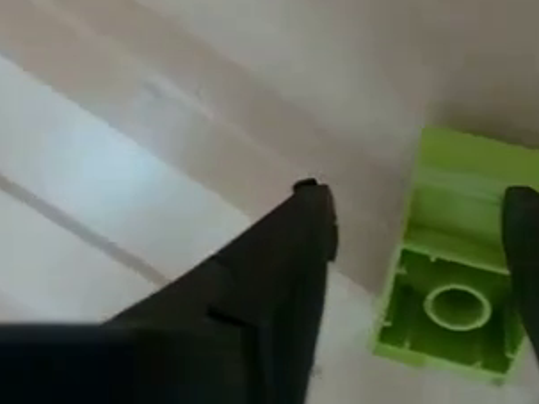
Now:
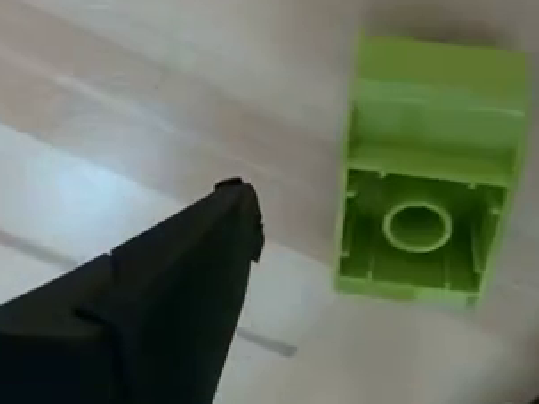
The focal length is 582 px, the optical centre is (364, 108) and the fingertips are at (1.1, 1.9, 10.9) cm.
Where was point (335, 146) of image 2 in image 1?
[392, 176]
